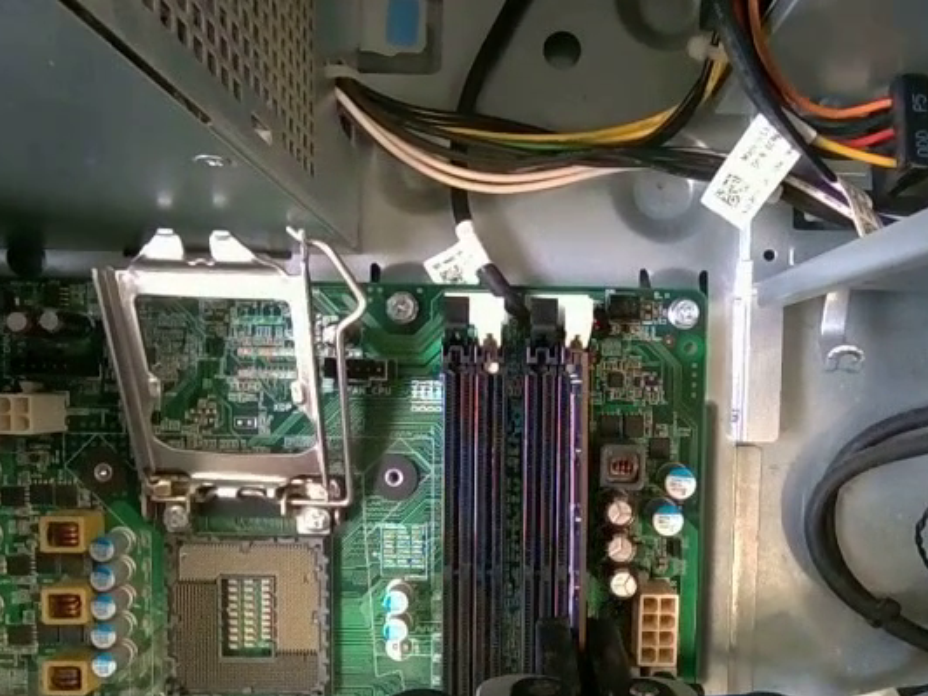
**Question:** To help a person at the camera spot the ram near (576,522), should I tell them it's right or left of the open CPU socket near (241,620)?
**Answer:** right

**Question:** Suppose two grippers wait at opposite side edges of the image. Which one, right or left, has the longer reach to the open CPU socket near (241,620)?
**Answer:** right

